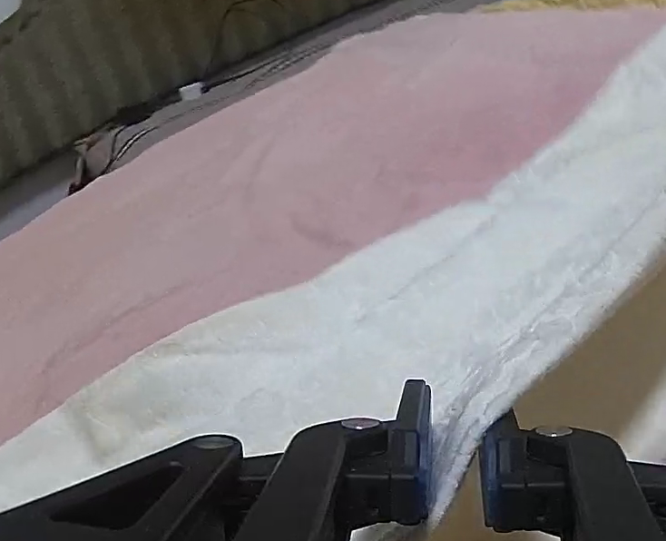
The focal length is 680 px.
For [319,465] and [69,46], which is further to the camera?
[69,46]

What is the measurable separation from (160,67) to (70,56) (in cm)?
19.6

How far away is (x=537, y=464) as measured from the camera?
97 millimetres

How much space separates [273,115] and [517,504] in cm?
55.1

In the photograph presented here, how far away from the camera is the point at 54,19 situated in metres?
1.227

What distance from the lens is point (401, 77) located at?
1.889 ft

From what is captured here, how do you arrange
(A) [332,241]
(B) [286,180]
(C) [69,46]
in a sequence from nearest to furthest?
(A) [332,241], (B) [286,180], (C) [69,46]

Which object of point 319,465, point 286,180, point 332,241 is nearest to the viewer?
point 319,465

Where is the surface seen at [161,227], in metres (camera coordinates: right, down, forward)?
(-0.121, -0.029, 0.463)

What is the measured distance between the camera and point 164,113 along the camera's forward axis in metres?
1.225

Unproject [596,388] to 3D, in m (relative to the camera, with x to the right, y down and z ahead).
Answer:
(0.070, 0.033, 0.171)

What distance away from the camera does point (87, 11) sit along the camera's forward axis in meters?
1.253

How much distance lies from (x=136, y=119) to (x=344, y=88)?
75.8cm

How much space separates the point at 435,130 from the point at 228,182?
155 millimetres

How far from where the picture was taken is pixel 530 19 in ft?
2.013

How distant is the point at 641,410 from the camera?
164 mm

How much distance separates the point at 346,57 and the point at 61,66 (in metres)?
0.783

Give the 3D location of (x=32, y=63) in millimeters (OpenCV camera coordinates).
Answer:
(-620, -398, 1228)

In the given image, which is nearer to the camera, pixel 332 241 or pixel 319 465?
pixel 319 465

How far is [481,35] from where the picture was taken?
0.622 metres

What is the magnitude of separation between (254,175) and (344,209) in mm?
133

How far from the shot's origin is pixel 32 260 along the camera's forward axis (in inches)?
20.37

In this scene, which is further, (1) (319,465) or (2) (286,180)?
(2) (286,180)
